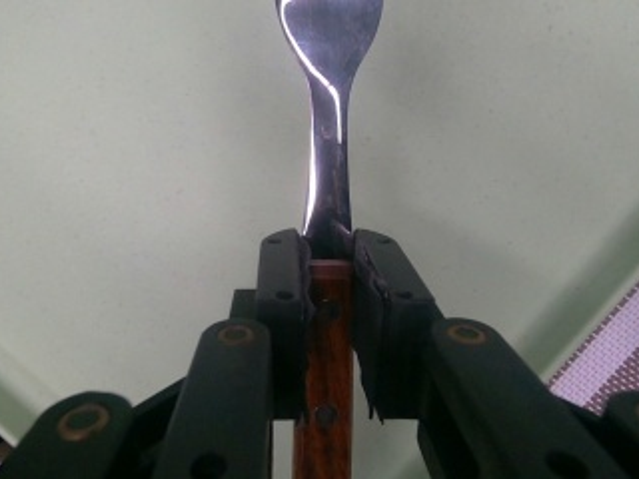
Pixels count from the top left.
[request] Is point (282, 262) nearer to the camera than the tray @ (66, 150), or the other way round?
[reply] point (282, 262)
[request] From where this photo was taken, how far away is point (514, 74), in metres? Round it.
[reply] 0.14
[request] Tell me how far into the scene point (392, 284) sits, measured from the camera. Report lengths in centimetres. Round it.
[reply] 8
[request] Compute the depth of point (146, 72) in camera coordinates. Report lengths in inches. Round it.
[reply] 6
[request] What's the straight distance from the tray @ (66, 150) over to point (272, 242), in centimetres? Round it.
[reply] 10
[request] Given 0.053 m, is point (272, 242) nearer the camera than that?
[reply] No
